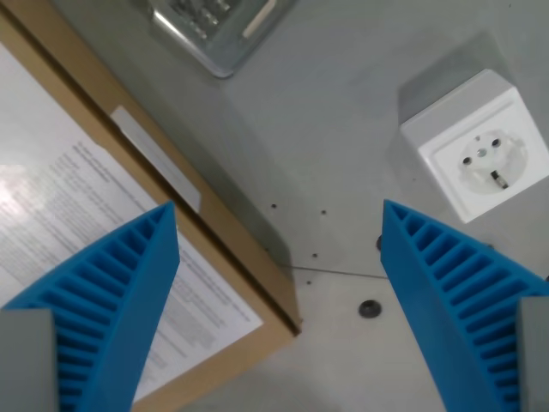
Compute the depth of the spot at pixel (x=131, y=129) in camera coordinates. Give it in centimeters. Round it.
30 centimeters
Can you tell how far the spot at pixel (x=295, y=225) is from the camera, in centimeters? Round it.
38 centimeters
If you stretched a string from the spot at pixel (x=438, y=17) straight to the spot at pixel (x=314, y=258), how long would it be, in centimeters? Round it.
18 centimeters
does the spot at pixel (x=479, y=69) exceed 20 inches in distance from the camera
No
